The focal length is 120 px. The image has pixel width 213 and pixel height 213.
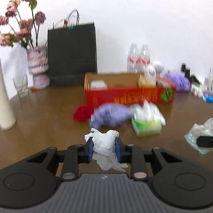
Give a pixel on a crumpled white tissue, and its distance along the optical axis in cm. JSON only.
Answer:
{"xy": [104, 147], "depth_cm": 13.0}

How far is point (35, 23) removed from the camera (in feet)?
1.331

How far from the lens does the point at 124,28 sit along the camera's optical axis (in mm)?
580

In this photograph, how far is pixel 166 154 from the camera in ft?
0.272

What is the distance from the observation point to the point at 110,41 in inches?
24.24

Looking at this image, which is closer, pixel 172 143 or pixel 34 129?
pixel 172 143

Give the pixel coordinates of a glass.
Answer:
[20,87]

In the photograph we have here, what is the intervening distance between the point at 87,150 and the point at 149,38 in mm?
719

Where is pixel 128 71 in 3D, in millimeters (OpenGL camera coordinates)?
(127, 201, -676)

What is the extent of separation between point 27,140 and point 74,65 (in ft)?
1.387

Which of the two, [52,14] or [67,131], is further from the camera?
[52,14]

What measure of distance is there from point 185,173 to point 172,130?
0.258m

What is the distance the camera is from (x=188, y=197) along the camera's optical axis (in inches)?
1.34

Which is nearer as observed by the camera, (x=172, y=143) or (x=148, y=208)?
(x=148, y=208)

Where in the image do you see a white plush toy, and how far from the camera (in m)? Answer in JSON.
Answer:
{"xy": [150, 73], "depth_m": 0.459}

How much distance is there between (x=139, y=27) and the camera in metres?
0.574

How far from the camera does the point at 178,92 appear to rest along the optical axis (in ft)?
1.765

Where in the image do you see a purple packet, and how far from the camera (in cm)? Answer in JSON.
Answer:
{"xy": [110, 114], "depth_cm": 26.5}

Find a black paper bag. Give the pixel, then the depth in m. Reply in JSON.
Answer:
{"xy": [72, 52], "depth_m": 0.533}

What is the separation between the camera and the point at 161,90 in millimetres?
372

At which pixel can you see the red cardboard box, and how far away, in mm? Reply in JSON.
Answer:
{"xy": [128, 95], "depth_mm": 372}

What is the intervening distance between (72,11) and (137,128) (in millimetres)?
689

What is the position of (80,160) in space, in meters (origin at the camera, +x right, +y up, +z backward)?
(-0.022, -0.044, -0.092)
